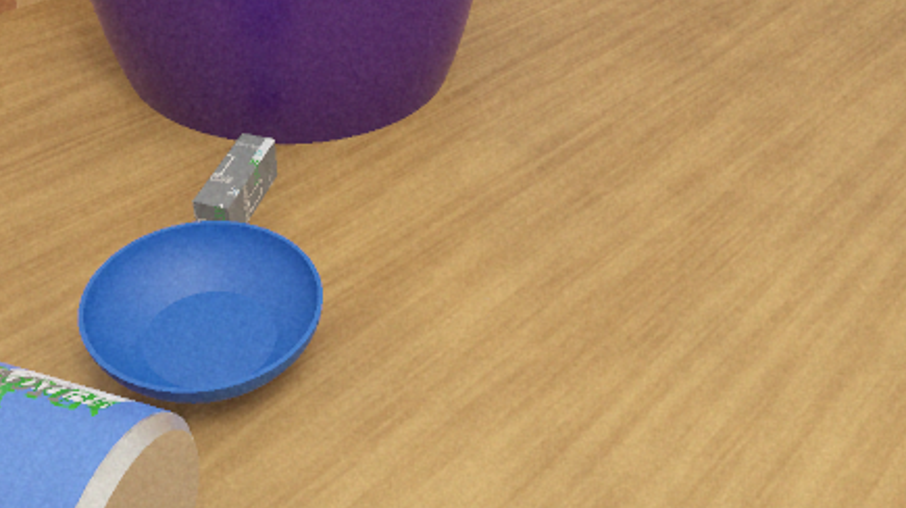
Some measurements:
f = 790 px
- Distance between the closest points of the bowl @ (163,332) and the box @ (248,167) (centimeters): 1.5
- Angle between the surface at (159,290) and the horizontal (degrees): 37
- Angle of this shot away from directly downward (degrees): 48
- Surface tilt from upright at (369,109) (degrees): 14
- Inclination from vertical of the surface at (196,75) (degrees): 8
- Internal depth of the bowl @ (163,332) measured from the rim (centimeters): 2.3
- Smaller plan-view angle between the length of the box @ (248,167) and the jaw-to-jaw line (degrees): 75
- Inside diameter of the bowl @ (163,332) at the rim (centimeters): 8.9
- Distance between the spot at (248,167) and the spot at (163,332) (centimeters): 9.4
